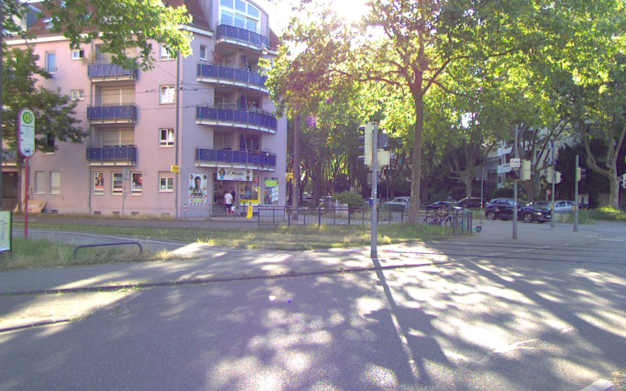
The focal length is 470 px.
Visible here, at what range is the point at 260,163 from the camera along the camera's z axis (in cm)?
3403

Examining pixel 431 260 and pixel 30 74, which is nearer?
pixel 431 260

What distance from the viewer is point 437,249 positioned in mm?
13914

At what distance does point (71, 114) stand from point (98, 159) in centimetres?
321

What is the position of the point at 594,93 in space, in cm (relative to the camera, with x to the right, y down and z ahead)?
(2659, -924, 4487)

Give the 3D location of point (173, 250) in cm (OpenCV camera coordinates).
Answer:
(-369, 140, 1231)

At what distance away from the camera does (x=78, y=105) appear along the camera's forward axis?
106ft

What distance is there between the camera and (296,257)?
11.6 meters

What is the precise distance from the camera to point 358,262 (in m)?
10.6

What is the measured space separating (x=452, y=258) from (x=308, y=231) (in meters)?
7.69

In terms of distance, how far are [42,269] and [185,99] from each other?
74.0 feet

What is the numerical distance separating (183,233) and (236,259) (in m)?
6.98

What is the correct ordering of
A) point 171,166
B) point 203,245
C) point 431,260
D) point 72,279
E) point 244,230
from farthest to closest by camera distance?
point 171,166, point 244,230, point 203,245, point 431,260, point 72,279

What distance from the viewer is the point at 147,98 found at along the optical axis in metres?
30.9

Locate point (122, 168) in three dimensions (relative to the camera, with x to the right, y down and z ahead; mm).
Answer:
(-11789, -1590, 28755)

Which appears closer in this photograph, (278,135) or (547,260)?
(547,260)

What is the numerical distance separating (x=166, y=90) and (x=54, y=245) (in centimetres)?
2126

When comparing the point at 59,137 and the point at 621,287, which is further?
the point at 59,137

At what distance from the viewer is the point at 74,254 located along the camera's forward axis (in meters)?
11.0

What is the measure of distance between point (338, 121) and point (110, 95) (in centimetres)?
1871

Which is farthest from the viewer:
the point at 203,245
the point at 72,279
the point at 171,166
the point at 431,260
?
the point at 171,166

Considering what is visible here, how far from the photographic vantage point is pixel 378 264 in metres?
10.8

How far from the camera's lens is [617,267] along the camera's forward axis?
35.6ft
